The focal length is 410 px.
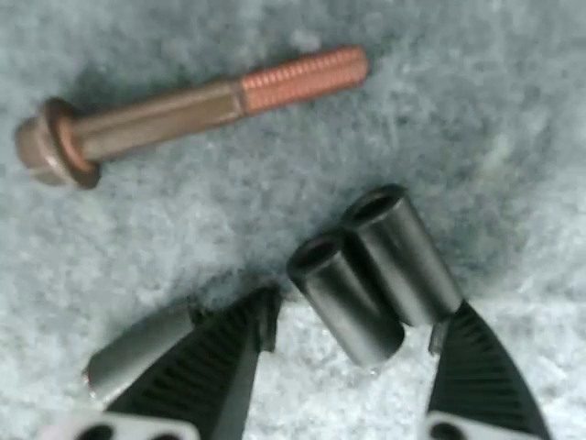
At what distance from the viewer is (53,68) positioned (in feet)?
0.300

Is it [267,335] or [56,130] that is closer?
[56,130]

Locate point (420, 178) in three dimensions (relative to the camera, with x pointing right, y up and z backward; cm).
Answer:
(2.9, 1.1, -10.4)

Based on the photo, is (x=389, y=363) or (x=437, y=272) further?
(x=389, y=363)

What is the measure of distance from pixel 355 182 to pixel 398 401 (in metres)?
0.073

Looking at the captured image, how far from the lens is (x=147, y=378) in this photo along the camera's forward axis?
84 millimetres

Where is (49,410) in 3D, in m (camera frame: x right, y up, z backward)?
(-0.078, -0.058, -0.126)

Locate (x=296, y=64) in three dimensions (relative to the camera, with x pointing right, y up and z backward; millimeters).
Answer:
(-2, 34, -89)

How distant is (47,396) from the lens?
124 millimetres

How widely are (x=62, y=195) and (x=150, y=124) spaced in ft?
0.108

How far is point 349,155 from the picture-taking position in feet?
0.332

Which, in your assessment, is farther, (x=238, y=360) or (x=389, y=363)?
(x=389, y=363)

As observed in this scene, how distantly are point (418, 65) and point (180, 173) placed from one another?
0.202ft

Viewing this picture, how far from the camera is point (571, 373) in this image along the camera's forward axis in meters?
0.126

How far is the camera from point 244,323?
0.104m

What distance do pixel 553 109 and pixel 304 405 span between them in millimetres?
107

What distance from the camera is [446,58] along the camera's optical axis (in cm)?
9.4

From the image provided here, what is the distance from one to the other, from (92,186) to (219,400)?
54mm

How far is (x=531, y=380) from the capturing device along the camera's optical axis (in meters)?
0.127

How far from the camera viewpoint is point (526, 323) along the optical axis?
12.0 cm

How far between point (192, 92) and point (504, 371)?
0.295 ft
